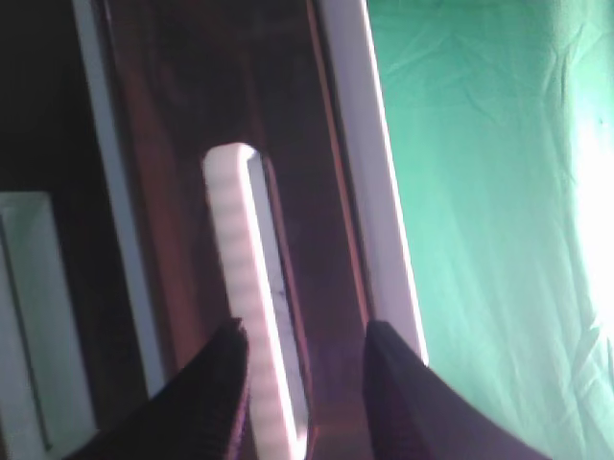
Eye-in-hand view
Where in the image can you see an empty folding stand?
There isn't an empty folding stand in this view.
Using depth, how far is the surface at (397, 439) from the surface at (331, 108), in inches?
Approximately 4.8 inches.
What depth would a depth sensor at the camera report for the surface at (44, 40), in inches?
Approximately 8.0 inches.
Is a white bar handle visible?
Yes.
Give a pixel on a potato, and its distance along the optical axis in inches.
No potato in view, so I can't say.
